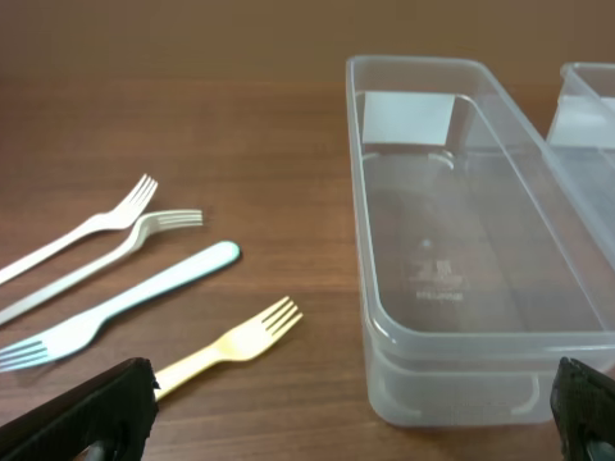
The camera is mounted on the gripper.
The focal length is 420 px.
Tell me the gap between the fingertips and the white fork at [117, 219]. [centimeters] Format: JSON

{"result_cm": 31.7}

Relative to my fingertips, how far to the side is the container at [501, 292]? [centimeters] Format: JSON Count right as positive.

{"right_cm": 10.9}

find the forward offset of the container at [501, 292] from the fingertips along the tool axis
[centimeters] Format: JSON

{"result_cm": 18.9}

